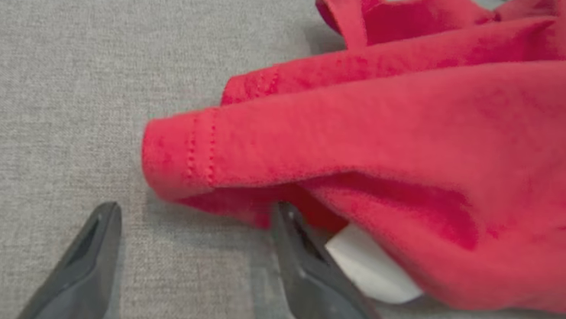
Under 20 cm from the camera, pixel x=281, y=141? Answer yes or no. yes
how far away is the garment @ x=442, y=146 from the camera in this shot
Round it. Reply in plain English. The camera is separated from the garment @ x=442, y=146 by 10 cm.
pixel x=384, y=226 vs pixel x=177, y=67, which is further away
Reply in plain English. From the camera's viewpoint, the farther of pixel x=384, y=226 and pixel x=177, y=67 is pixel x=177, y=67.
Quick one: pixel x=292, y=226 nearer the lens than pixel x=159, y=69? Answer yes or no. yes
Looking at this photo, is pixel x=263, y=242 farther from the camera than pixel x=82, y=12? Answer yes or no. no
